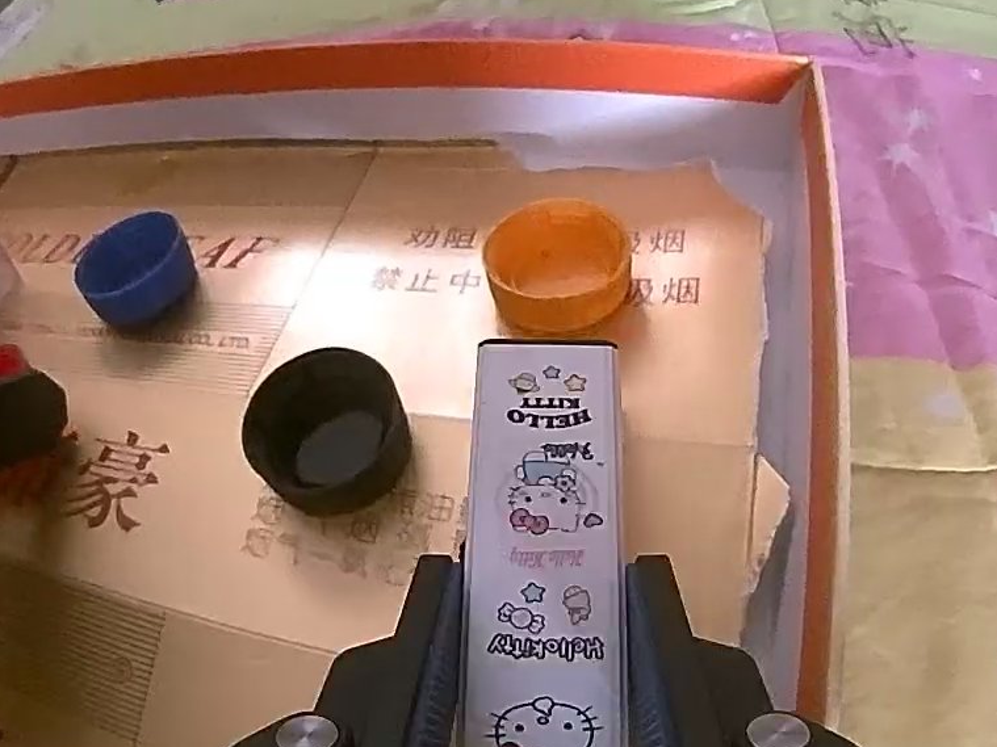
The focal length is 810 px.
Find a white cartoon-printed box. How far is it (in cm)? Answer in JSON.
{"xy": [547, 742], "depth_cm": 10.4}
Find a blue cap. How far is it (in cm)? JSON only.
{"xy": [138, 273], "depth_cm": 18.3}
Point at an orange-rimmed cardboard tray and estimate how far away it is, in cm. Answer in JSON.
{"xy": [116, 611], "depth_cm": 13.7}
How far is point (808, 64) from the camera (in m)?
0.167
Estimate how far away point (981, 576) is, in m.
0.133
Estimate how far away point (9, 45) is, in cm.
30.6
